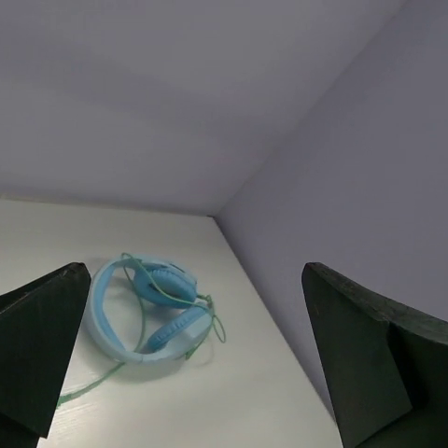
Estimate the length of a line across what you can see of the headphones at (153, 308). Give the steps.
Physical size ~ 17.0 cm
Edges: (141, 362), (164, 260)
Size in the image = sqrt((164 - 141)**2 + (362 - 260)**2) = 105 px
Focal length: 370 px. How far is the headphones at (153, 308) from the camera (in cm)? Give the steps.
Distance = focal length * physical size / size in the image = 370 * 17.0 / 105 = 59.9 cm
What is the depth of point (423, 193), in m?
0.667
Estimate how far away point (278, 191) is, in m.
0.887
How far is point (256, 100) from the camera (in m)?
0.737
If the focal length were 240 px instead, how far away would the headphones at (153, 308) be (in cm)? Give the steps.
Distance = focal length * physical size / size in the image = 240 * 17.0 / 105 = 38.9 cm
